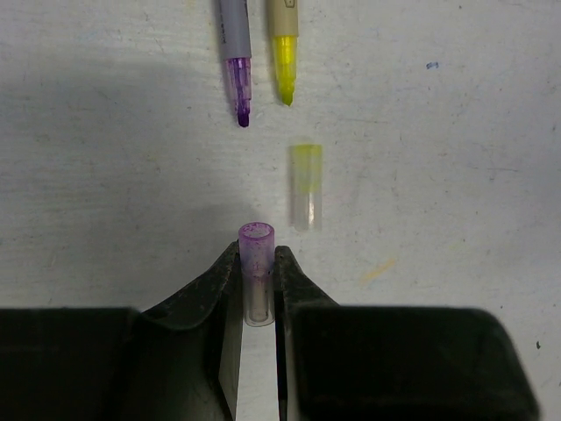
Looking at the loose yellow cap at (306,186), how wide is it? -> Around 1.5 cm, I'd say.
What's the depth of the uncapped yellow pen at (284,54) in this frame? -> 13.3 cm from the camera.
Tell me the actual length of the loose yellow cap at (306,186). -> It comes to about 4.1 cm.
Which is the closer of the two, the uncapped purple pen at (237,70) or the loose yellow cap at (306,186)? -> The uncapped purple pen is the nearer one.
